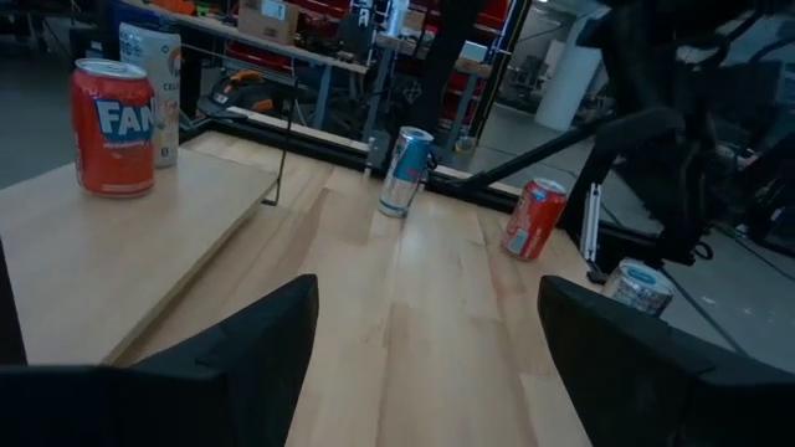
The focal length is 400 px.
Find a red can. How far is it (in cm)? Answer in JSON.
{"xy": [112, 88], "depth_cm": 35.0}
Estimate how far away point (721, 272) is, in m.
3.38
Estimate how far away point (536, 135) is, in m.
4.56
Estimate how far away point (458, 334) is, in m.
0.44
